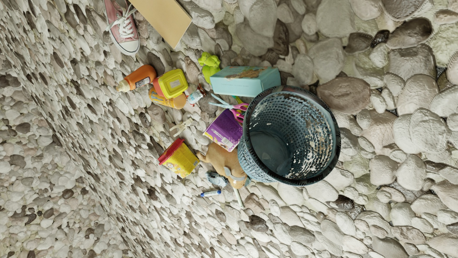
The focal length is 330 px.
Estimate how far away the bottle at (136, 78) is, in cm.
111.9
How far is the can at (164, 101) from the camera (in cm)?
113.0
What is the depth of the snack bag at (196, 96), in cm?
104.2
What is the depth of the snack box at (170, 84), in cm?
105.1
